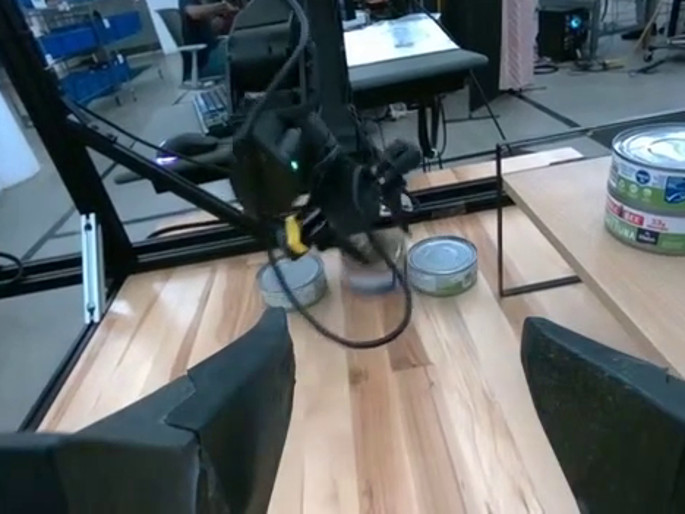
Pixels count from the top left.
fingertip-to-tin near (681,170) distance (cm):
27
